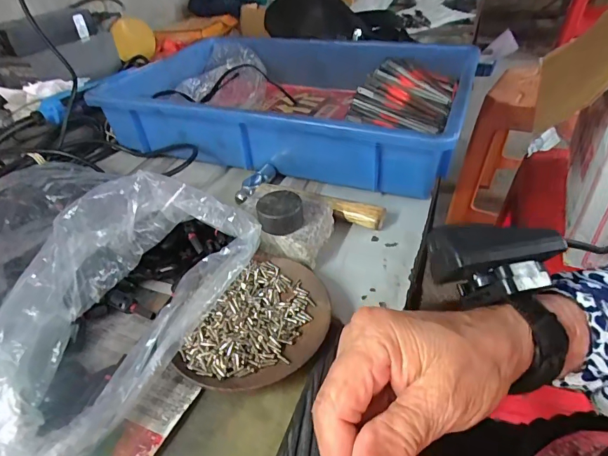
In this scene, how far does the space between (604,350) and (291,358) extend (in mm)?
178

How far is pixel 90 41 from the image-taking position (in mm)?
620

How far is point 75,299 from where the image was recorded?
287 mm

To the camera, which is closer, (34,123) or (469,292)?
(469,292)

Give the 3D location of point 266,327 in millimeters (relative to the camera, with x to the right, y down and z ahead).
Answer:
(-26, 69, 277)

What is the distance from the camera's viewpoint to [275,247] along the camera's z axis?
344 millimetres

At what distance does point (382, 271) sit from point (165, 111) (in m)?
0.303

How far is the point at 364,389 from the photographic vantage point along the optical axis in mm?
169

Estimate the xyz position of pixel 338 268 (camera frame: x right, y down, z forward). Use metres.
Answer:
(0.029, 0.034, 0.343)

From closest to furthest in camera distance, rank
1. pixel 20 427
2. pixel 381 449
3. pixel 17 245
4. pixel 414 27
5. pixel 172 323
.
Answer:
pixel 381 449
pixel 20 427
pixel 172 323
pixel 17 245
pixel 414 27

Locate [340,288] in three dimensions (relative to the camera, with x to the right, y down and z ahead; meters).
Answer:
(0.029, 0.048, 0.320)

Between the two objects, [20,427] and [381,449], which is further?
[20,427]

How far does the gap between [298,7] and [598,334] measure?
698 mm

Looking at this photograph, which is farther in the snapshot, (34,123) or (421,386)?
(34,123)

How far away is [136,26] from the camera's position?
66.6 centimetres

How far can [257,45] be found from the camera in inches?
26.51

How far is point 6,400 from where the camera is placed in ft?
0.713

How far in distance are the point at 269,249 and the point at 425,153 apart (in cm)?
16.5

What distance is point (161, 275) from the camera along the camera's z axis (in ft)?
1.102

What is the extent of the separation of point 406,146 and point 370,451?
0.269 meters

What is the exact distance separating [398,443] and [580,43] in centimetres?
64.2

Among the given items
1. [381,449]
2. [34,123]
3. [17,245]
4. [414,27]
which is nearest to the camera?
[381,449]

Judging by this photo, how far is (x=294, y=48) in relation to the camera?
65.4cm
